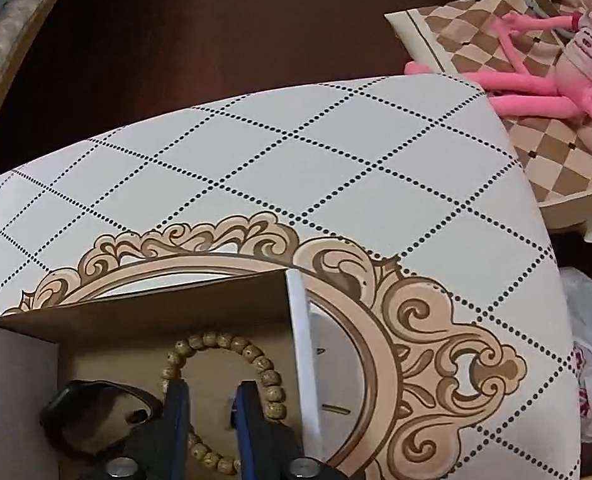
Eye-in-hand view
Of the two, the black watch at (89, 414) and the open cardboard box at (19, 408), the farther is the black watch.
